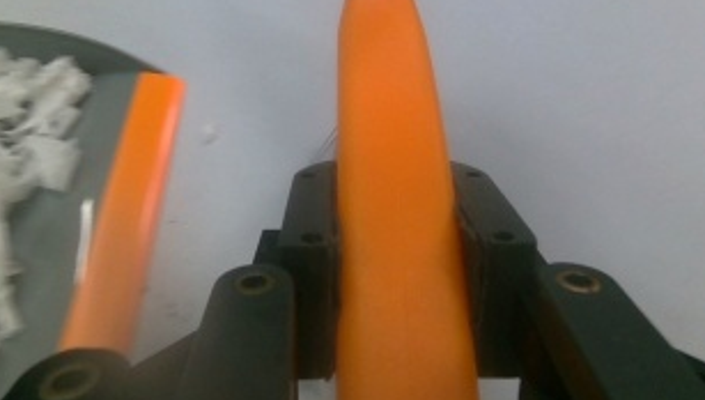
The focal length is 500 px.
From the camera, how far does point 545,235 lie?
0.544 ft

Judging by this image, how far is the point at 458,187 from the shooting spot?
10.1 centimetres

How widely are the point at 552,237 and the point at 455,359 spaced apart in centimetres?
10.3

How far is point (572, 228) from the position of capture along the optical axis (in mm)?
168

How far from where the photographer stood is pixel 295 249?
3.11 inches

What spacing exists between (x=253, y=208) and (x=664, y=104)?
16.5 centimetres

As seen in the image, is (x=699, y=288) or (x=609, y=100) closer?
(x=699, y=288)

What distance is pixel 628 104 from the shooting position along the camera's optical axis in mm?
197

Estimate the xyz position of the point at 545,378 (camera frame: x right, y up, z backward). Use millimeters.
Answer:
(26, -24, -70)

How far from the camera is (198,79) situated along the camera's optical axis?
0.198 m

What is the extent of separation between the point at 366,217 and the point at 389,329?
0.071 ft

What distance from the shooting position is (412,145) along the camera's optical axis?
4.16 inches

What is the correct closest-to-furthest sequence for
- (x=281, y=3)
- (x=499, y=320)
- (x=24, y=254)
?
(x=499, y=320) < (x=24, y=254) < (x=281, y=3)

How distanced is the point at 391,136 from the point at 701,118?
15.5cm

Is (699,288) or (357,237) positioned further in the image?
(699,288)

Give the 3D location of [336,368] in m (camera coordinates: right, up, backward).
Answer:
(-0.003, -0.027, -0.082)

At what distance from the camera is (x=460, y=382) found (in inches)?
2.96
